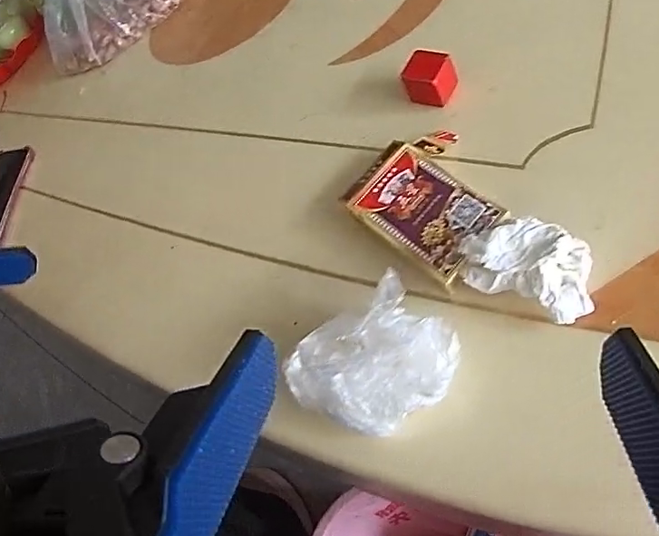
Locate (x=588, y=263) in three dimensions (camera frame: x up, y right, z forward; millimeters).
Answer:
(0, 144, 289)

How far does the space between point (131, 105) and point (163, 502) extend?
565 mm

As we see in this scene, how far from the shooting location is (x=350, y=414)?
0.300 m

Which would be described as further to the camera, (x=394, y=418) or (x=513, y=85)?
(x=513, y=85)

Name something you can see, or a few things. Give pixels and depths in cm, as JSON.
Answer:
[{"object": "cigarette pack", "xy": [421, 213], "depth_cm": 34.0}]

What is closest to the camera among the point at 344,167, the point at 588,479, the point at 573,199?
the point at 588,479

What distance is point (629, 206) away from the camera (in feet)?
1.004

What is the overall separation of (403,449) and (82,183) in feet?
1.404

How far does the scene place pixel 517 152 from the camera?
35.4cm

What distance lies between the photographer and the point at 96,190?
531 millimetres

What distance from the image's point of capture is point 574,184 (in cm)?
32.8

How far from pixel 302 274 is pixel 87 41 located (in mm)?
462

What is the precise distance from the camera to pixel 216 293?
16.27 inches

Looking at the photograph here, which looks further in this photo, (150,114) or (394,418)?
(150,114)

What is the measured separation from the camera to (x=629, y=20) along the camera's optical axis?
14.00 inches

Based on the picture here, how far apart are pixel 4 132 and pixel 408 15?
0.602 meters

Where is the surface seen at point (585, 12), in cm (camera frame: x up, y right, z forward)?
(20.3, 20.0, 37.6)

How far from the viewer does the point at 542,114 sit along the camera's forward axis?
0.357m
